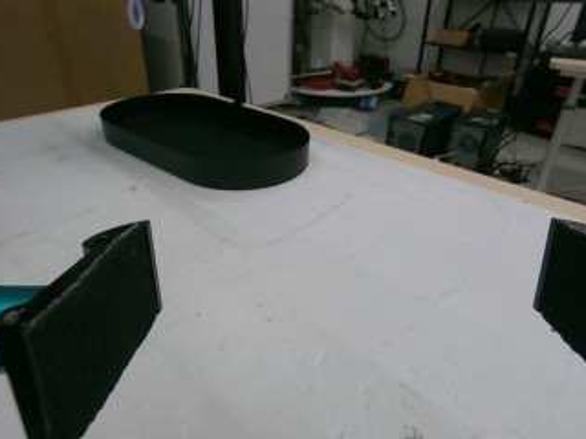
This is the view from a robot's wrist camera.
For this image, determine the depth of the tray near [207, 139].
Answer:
506 millimeters
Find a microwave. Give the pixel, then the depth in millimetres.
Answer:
not found
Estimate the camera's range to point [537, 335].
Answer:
234 millimeters
